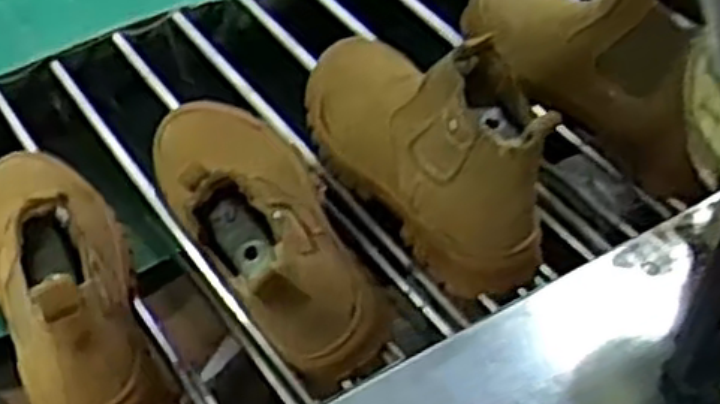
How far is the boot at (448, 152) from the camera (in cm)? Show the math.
Endpoints: (327, 49), (537, 270)
True span ≈ 24.7 cm
Span in pixels = √((537 - 327)² + (270 - 49)²) = 305 px
Focal length ≈ 980 px
Distance = focal length × true span / span in pixels = 980 × 24.7 / 305 = 79.4 cm
